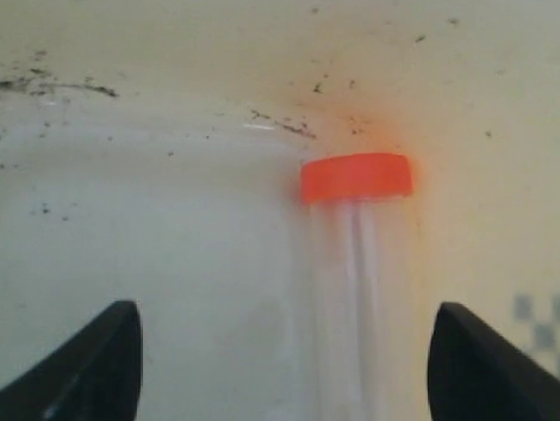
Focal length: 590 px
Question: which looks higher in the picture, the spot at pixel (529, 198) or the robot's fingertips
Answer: The spot at pixel (529, 198)

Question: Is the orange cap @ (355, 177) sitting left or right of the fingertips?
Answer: Right

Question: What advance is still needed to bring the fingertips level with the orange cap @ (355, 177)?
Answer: 7.2 cm

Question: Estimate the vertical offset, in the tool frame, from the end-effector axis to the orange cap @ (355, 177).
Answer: Up 1.2 cm

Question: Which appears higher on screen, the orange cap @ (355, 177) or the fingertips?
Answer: The orange cap @ (355, 177)

